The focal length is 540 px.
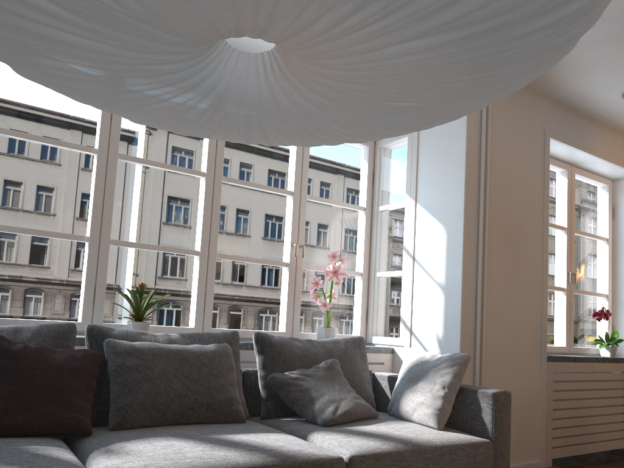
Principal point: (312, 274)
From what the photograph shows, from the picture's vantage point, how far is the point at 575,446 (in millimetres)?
4168

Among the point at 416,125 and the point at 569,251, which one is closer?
the point at 416,125

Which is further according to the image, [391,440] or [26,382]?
[391,440]

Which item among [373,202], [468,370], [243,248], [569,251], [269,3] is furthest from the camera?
[243,248]

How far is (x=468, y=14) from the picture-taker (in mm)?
905

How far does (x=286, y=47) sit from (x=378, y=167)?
341 cm

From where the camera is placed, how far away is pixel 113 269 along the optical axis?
5370 centimetres

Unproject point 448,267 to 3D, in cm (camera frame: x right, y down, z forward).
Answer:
(92, -5, 366)

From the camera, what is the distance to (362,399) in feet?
9.93

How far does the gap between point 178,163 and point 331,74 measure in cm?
5468

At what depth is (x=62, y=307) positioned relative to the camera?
52380 millimetres

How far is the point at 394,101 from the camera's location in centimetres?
121

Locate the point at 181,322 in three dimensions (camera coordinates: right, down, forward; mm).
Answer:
(-12617, 4588, 52014)

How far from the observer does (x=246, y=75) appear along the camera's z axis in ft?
4.06

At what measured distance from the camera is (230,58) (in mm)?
1203

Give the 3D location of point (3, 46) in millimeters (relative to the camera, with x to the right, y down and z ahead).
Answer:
(-642, -475, 1123)

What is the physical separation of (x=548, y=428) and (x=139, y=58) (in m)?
3.90

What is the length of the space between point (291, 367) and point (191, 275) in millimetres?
50914

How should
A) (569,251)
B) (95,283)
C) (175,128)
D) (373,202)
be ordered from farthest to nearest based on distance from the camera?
(569,251), (373,202), (95,283), (175,128)

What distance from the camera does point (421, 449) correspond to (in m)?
2.50

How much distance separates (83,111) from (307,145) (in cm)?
2806

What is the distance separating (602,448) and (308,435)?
10.1ft

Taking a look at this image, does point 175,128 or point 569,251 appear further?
point 569,251
